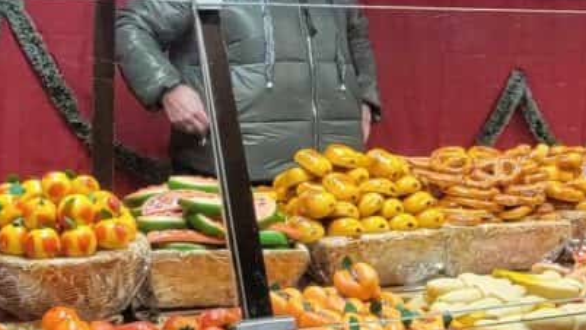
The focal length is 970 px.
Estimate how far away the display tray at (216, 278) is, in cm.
181.7
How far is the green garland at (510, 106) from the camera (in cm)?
241.6
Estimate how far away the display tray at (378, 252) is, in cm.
209.8
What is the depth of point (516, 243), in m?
2.238
